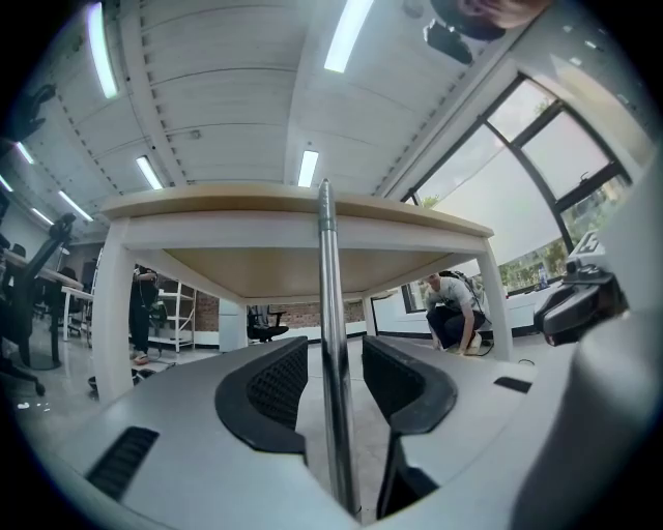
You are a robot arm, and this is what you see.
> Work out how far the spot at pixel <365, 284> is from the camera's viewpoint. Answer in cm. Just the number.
92.1
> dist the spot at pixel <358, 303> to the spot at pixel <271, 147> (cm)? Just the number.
354.2
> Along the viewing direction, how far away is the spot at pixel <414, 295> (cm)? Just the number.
272.1
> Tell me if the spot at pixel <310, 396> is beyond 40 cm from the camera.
yep
